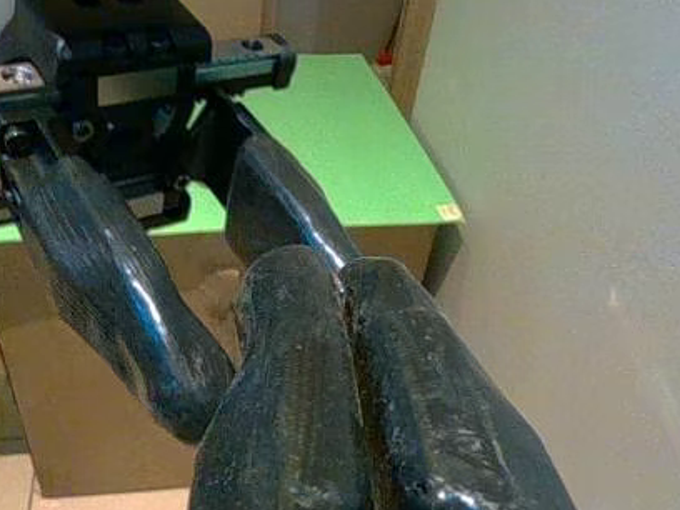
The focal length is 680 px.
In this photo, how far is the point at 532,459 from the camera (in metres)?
0.063

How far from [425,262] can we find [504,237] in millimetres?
139

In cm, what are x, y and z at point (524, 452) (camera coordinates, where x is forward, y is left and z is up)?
(6.3, -1.7, -1.8)

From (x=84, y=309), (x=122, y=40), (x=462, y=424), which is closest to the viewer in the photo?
(x=462, y=424)

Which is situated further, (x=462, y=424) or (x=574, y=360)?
(x=574, y=360)

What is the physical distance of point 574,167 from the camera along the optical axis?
53.1 cm

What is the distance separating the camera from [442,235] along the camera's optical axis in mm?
792

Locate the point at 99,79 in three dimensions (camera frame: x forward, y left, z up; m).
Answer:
(0.139, 0.052, 0.038)

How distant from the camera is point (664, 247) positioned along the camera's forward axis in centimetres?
43.8

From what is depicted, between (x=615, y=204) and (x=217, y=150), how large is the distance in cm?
39.1

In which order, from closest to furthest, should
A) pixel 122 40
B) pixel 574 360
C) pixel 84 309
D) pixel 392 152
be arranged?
pixel 84 309 → pixel 122 40 → pixel 574 360 → pixel 392 152

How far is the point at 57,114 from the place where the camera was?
0.139m

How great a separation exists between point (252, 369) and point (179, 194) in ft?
0.382

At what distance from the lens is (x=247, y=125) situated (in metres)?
0.153

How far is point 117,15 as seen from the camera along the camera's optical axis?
0.470ft

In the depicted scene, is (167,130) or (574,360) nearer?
(167,130)

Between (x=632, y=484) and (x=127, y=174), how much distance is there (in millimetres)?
436

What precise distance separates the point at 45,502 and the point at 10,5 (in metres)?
0.906

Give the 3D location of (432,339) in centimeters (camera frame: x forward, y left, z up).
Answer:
(7.5, -1.0, -0.9)

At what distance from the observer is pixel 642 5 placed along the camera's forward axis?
0.450 metres

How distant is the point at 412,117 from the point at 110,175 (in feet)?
2.435

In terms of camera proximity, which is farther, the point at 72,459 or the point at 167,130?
the point at 72,459

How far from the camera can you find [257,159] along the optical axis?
144 mm
